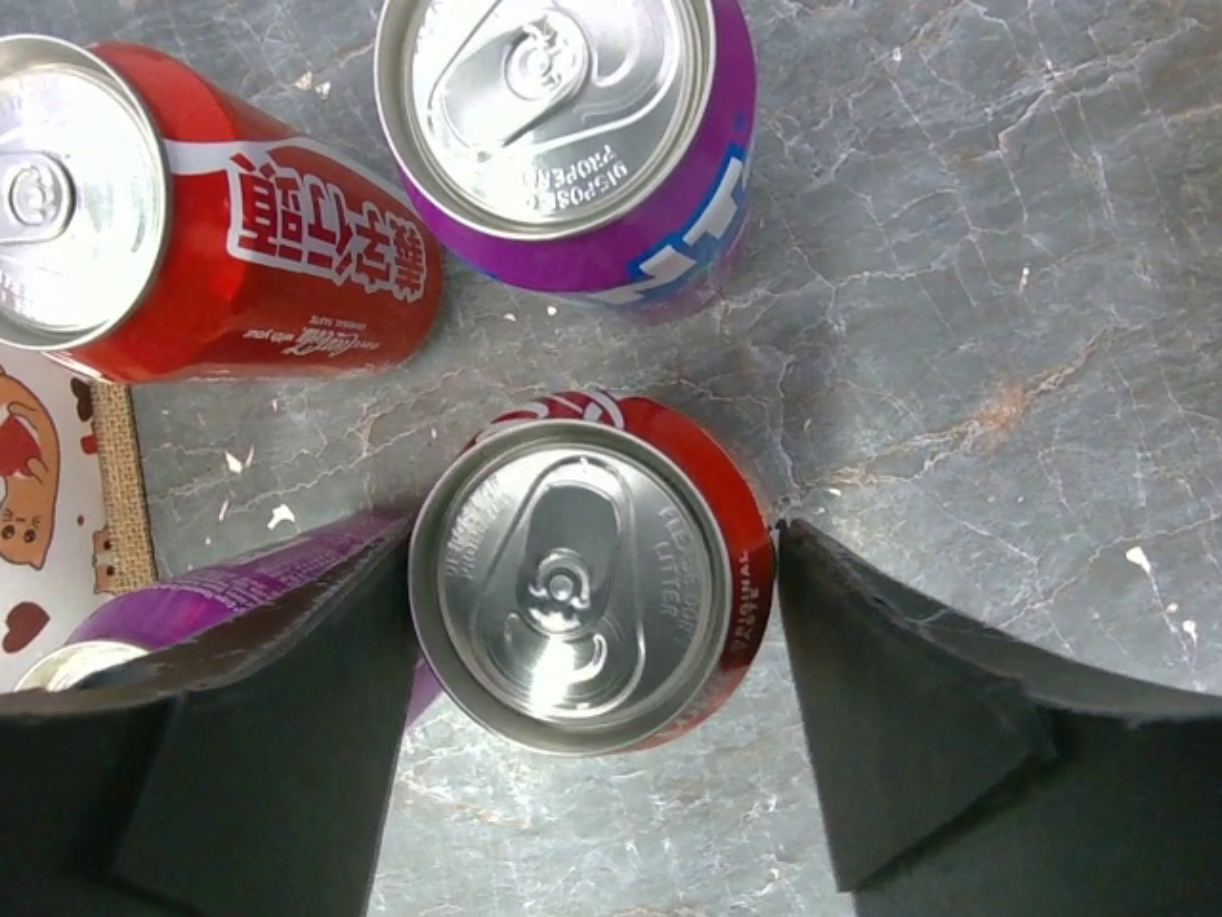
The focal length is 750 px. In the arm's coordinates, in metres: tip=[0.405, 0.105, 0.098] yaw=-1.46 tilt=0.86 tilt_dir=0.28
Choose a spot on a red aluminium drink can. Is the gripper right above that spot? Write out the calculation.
Red aluminium drink can: pixel (188, 239)
Going straight down, the gripper lands at: (601, 545)
Gap right in the picture ≈ -0.069 m
Gap up in the picture ≈ 0.057 m
Picture right, in the arm's axes = (cos(yaw), sin(yaw)) = (cos(-1.46), sin(-1.46)) = (0.111, -0.994)
Picture up, in the arm's axes = (-sin(yaw), cos(yaw)) = (0.994, 0.111)
Move = gap right × picture right + gap up × picture up = -0.069 × (0.111, -0.994) + 0.057 × (0.994, 0.111) = (0.049, 0.075) m
Target = tip + move = (0.405, 0.105) + (0.049, 0.075) = (0.454, 0.180) m
Length of the move = √(0.049² + 0.075²) = 0.090 m
Lined up (within 0.02 m)? 0.090 ≥ 0.02, so no
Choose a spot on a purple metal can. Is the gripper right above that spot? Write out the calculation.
Purple metal can: pixel (569, 138)
Going straight down, the gripper lands at: (601, 545)
Gap right in the picture ≈ 0.001 m
Gap up in the picture ≈ 0.068 m
Picture right, in the arm's axes = (cos(yaw), sin(yaw)) = (cos(-1.46), sin(-1.46)) = (0.111, -0.994)
Picture up, in the arm's axes = (-sin(yaw), cos(yaw)) = (0.994, 0.111)
Move = gap right × picture right + gap up × picture up = 0.001 × (0.111, -0.994) + 0.068 × (0.994, 0.111) = (0.068, 0.007) m
Target = tip + move = (0.405, 0.105) + (0.068, 0.007) = (0.473, 0.112) m
Length of the move = √(0.068² + 0.007²) = 0.068 m
Lined up (within 0.02 m)? 0.068 ≥ 0.02, so no
